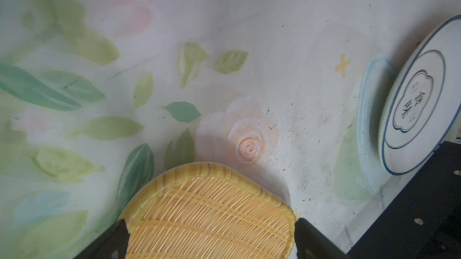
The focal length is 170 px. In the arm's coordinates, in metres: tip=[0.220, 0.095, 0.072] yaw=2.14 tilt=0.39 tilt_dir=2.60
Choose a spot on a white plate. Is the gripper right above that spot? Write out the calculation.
White plate: pixel (406, 116)
Where the gripper would land: (190, 184)
Error right in the picture ≈ 0.333 m
Error up in the picture ≈ 0.023 m
Picture right, in the arm's axes = (cos(yaw), sin(yaw)) = (cos(2.14), sin(2.14)) = (-0.539, 0.842)
Picture up, in the arm's axes = (-sin(yaw), cos(yaw)) = (-0.842, -0.539)
Move = error right × picture right + error up × picture up = 0.333 × (-0.539, 0.842) + 0.023 × (-0.842, -0.539) = (-0.199, 0.268) m
Goal = tip + move = (0.220, 0.095) + (-0.199, 0.268) = (0.021, 0.363) m
Distance to move = √((-0.199)² + 0.268²) = 0.334 m
Lined up (within 0.02 m)? 0.334 ≥ 0.02, so no
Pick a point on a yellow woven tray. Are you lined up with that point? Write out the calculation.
Yellow woven tray: pixel (210, 227)
Where the gripper would land: (190, 184)
Error right in the picture ≈ 0.022 m
Error up in the picture ≈ -0.059 m
Picture right, in the arm's axes = (cos(yaw), sin(yaw)) = (cos(2.14), sin(2.14)) = (-0.539, 0.842)
Picture up, in the arm's axes = (-sin(yaw), cos(yaw)) = (-0.842, -0.539)
Move = error right × picture right + error up × picture up = 0.022 × (-0.539, 0.842) + (-0.059) × (-0.842, -0.539) = (0.038, 0.050) m
Goal = tip + move = (0.220, 0.095) + (0.038, 0.050) = (0.258, 0.145) m
Distance to move = √(0.038² + 0.050²) = 0.063 m
Lined up (within 0.02 m)? 0.063 ≥ 0.02, so no
